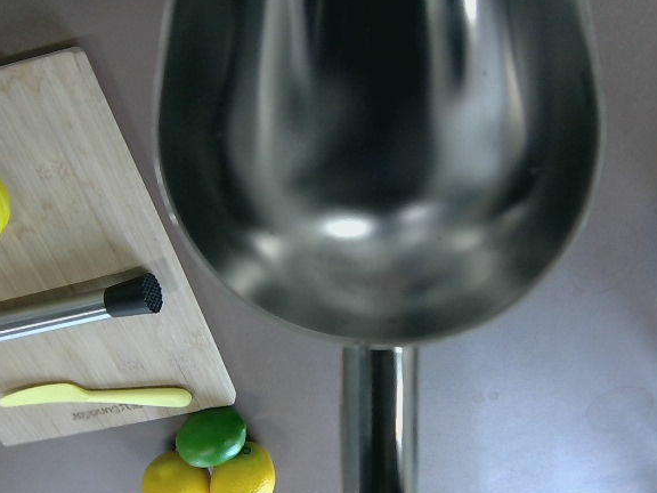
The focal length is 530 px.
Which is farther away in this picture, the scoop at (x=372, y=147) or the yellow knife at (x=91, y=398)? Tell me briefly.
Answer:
The more distant is the yellow knife.
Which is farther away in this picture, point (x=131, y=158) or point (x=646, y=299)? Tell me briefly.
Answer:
The more distant is point (x=646, y=299).
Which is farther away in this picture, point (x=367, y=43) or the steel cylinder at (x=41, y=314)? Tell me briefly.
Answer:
The more distant is the steel cylinder at (x=41, y=314).
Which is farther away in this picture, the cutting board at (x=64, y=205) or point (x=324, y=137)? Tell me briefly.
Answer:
The more distant is the cutting board at (x=64, y=205).
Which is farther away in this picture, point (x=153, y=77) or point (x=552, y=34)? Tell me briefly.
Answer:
The more distant is point (x=153, y=77).
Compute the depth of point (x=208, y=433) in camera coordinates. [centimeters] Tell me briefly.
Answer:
Roughly 48.4 cm.
